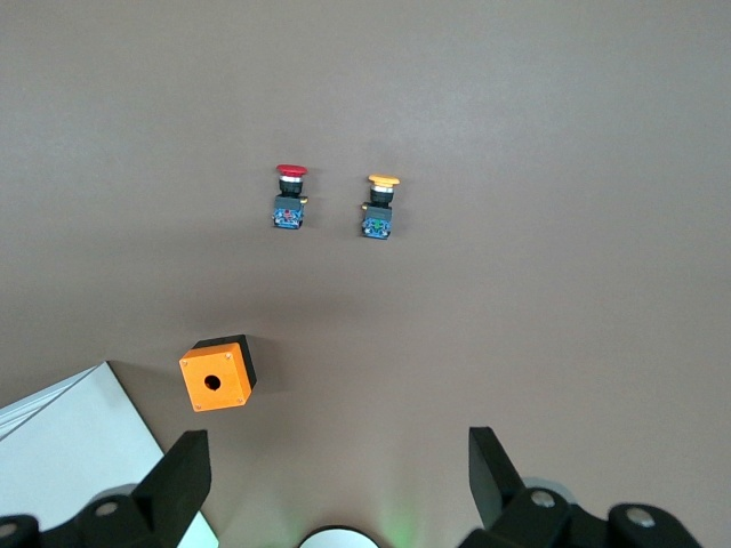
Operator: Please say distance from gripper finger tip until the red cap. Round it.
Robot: Close to 43 centimeters.
